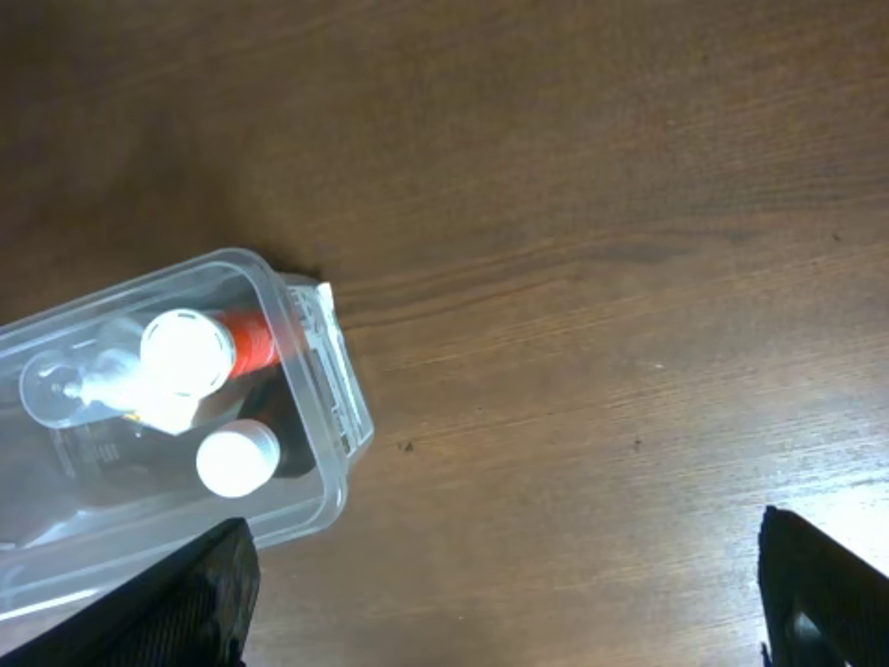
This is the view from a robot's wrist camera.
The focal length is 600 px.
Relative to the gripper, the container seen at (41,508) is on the left.
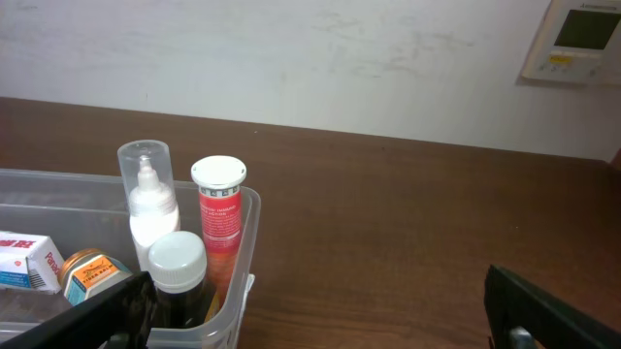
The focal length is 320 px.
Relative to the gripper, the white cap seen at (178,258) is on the left.
